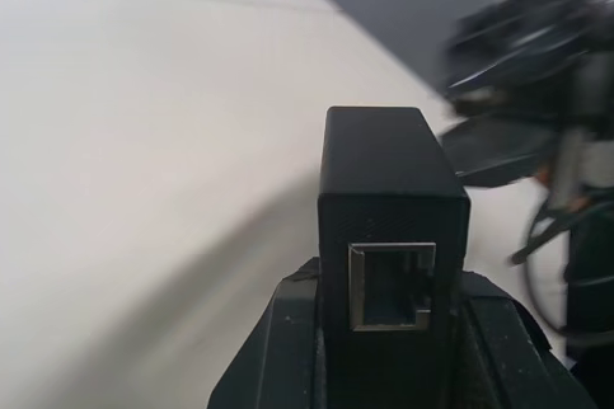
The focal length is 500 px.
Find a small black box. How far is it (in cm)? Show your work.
Position in the image: (392, 202)
Opposite edges: (322, 299), (457, 299)
Size in the image = 457 - 322 = 135 px
Real size: about 1.9 cm
Distance = focal length * real size / size in the image = 500 * 1.9 / 135 = 7.0 cm
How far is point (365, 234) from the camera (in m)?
0.071
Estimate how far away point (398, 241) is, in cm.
7.0
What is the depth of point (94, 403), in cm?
13.8
